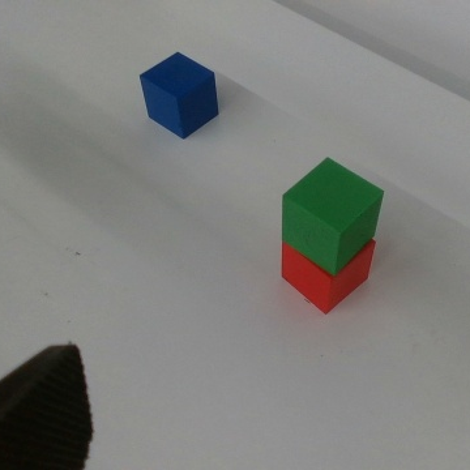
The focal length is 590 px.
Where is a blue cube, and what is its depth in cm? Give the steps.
Position in the image: (178, 84)
Opposite edges: (149, 115), (211, 73)
Span in the image = √((211 − 149)² + (115 − 73)²) = 75 px
Physical span ≈ 7.3 cm
Distance from the camera = focal length × physical span / span in the image = 590 × 7.3 / 75 = 57.4 cm
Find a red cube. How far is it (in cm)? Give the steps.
Position in the image: (325, 287)
Opposite edges: (285, 278), (368, 275)
Span in the image = √((368 − 285)² + (278 − 275)²) = 83 px
Physical span ≈ 6.5 cm
Distance from the camera = focal length × physical span / span in the image = 590 × 6.5 / 83 = 46.2 cm
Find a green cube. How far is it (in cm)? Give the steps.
Position in the image: (332, 201)
Opposite edges: (302, 252), (357, 176)
Span in the image = √((357 − 302)² + (252 − 176)²) = 94 px
Physical span ≈ 6.5 cm
Distance from the camera = focal length × physical span / span in the image = 590 × 6.5 / 94 = 40.8 cm
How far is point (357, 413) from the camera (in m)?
0.40
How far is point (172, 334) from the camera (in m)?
0.44
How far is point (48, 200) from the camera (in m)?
0.51
